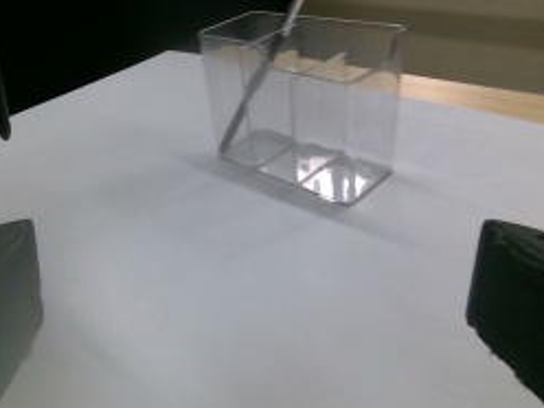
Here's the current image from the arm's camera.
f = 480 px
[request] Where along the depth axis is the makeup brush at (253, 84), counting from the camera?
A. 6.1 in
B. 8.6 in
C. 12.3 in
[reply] C. 12.3 in
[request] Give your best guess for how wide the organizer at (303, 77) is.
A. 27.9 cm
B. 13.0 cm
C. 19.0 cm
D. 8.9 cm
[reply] B. 13.0 cm
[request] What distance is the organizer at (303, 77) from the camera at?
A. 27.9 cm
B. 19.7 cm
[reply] A. 27.9 cm
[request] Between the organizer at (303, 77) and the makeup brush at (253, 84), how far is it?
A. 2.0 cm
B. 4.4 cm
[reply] B. 4.4 cm
